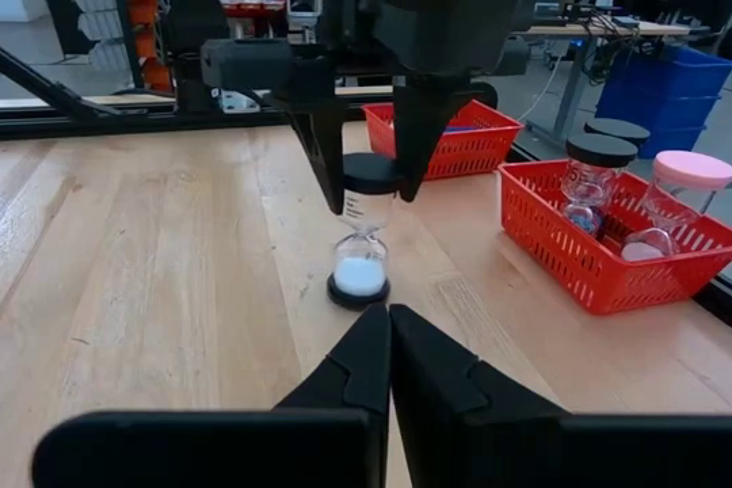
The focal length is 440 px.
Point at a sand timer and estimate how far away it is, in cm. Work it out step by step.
Position in the image: (358, 283)
Opposite edges: (356, 307), (372, 154)
Span in the image = √((372 - 356)² + (307 - 154)²) = 154 px
True span ≈ 10.6 cm
Depth = focal length · true span / span in the image = 440 · 10.6 / 154 = 30.3 cm
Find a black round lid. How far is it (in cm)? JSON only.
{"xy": [595, 149], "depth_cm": 30.1}
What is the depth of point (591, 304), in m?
0.30
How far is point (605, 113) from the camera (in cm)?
281.8
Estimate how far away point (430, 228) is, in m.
0.40
